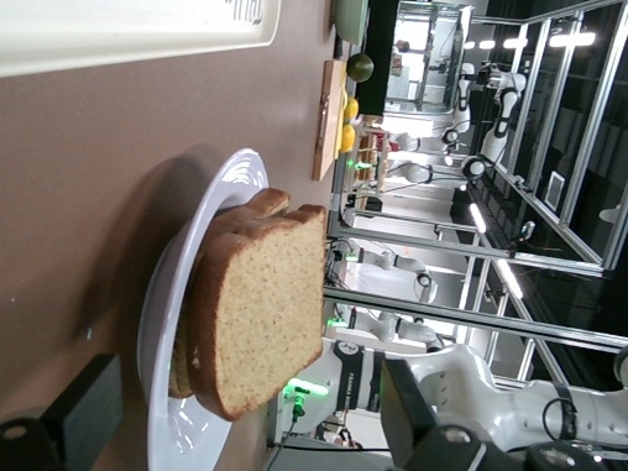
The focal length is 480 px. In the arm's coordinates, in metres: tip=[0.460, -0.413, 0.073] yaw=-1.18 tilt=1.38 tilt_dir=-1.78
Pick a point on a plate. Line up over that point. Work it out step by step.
Plate: pixel (186, 437)
Going straight down, the gripper lands at: (48, 343)
Error right in the picture ≈ 0.035 m
Error up in the picture ≈ -0.138 m
Picture right, in the arm's axes = (cos(yaw), sin(yaw)) = (cos(-1.18), sin(-1.18)) = (0.381, -0.925)
Picture up, in the arm's axes = (-sin(yaw), cos(yaw)) = (0.925, 0.381)
Move = error right * picture right + error up * picture up = 0.035 * (0.381, -0.925) + (-0.138) * (0.925, 0.381) = (-0.114, -0.085) m
New position = tip + move = (0.460, -0.413) + (-0.114, -0.085) = (0.346, -0.498) m
Length of the move = sqrt((-0.114)^2 + (-0.085)^2) = 0.142 m
Lined up before the move (within 0.02 m)? 0.142 >= 0.02, so no
